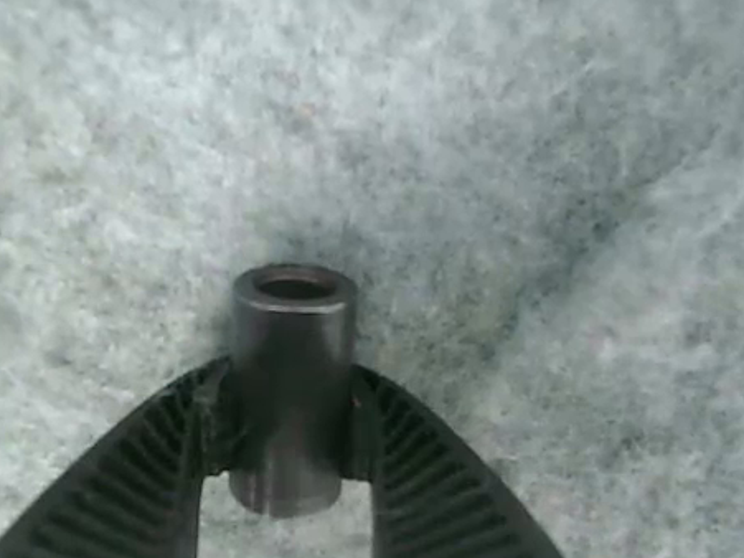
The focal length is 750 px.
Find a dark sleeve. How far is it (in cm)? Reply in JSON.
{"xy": [294, 355], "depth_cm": 10.3}
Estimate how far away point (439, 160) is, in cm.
11.1
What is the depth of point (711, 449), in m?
0.126
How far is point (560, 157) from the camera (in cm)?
11.1
